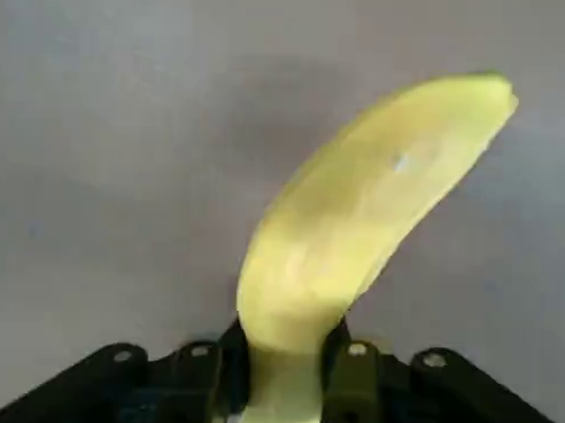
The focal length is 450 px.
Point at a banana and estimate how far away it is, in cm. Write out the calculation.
Location: (338, 220)
Opposite edges: (251, 390), (440, 78)
Span in the image = sqrt((440 - 251)^2 + (390 - 78)^2) = 365 px
Actual span ≈ 9.7 cm
Depth = focal length * actual span / span in the image = 450 * 9.7 / 365 = 12.0 cm
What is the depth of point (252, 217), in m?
0.221
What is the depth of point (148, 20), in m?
0.204
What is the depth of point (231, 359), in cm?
11.5
